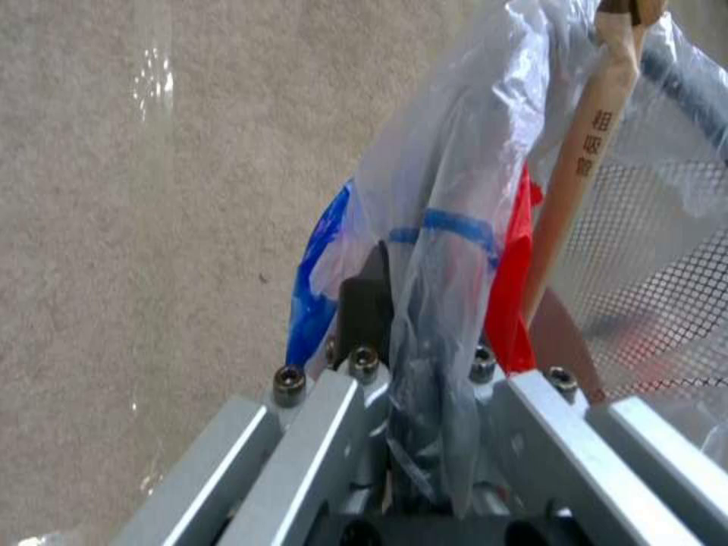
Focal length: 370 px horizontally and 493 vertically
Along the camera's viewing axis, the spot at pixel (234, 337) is 42.6 cm out.
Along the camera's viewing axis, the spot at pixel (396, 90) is 64.4 cm out.
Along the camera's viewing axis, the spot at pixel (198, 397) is 39.5 cm out.
